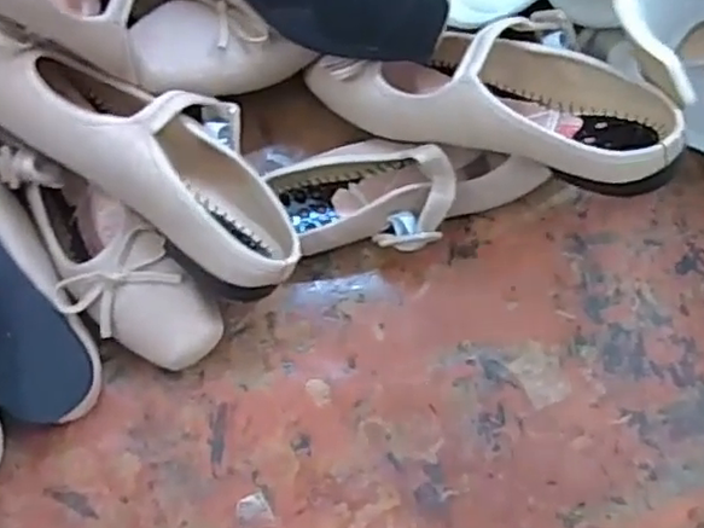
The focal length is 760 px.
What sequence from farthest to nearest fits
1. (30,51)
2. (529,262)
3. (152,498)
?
(529,262), (152,498), (30,51)

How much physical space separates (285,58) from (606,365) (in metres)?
0.28

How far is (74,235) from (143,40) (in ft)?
0.42

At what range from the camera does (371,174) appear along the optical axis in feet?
1.65

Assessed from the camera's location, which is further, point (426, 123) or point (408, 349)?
point (408, 349)

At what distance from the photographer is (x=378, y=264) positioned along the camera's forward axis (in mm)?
486

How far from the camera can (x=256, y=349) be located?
46.4 cm

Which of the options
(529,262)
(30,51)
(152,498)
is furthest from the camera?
(529,262)

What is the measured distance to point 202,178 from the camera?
1.497 ft

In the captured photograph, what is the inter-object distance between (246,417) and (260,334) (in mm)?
51

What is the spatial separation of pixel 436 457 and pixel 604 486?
10.1cm

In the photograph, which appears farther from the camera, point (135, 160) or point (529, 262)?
point (529, 262)

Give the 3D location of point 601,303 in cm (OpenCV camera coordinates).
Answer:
(16.0, 2.6, 48.9)

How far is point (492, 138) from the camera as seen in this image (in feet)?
1.33

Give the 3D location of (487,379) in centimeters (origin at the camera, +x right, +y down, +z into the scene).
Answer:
(8.3, 7.2, 46.9)

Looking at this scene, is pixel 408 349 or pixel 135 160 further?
pixel 408 349

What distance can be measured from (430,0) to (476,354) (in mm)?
213

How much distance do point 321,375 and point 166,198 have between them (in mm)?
144

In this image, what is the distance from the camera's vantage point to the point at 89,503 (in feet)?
1.41

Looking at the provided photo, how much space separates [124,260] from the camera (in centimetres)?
42.0

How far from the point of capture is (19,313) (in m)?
0.42

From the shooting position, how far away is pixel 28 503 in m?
0.43

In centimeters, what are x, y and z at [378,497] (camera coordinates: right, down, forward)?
(1.5, 13.7, 44.3)
